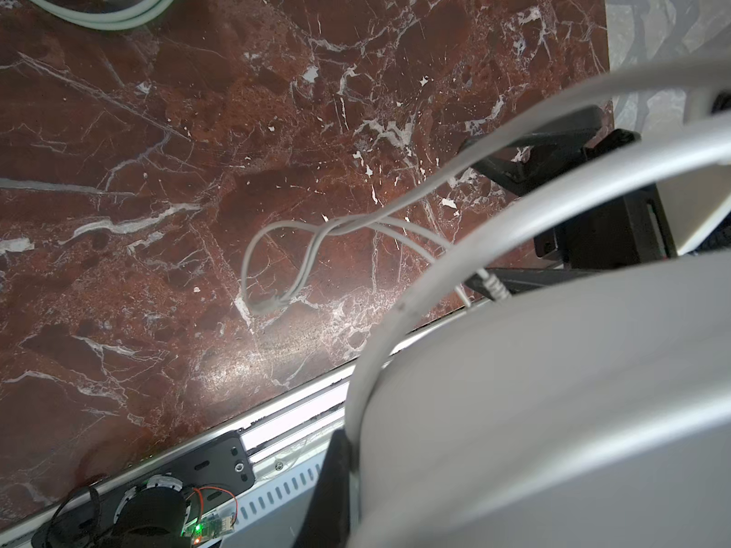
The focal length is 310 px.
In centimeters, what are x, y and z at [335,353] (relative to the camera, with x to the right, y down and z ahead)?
(-4.1, 9.9, 40.9)

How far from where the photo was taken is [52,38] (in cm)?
27.0

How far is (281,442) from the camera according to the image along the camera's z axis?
392mm

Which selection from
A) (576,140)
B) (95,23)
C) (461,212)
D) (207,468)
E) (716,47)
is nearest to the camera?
(576,140)

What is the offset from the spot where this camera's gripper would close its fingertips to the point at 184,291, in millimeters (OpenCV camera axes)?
(-195, -33, 238)

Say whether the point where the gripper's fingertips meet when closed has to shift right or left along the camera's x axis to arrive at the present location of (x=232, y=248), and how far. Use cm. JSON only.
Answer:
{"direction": "left", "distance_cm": 15.0}

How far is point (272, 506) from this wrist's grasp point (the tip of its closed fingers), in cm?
39.6

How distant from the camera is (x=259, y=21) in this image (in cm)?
33.4

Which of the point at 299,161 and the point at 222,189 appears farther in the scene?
the point at 299,161

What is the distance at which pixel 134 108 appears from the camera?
0.299 meters

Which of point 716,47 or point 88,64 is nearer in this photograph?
point 88,64

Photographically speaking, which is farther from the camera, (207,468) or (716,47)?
(716,47)

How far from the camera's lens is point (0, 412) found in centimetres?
28.3

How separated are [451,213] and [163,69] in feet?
1.248

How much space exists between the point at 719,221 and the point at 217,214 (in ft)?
1.292

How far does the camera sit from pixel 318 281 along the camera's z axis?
0.391m

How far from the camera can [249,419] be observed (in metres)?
0.374

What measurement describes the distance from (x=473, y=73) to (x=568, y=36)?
0.215 meters

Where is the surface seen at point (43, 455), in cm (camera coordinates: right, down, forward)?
(-32.0, 16.8, 29.9)

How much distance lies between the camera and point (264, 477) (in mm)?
386

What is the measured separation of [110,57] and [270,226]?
206mm

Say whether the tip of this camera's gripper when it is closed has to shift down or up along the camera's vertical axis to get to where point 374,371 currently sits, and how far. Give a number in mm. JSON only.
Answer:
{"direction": "up", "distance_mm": 29}

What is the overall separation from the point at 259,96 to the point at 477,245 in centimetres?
36.3

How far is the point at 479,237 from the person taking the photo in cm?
6.2

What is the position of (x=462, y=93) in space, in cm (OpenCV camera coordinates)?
(13.9, -24.4, 44.6)

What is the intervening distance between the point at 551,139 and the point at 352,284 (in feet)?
0.894

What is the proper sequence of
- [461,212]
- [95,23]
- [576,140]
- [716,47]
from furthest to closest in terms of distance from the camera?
[716,47]
[461,212]
[95,23]
[576,140]
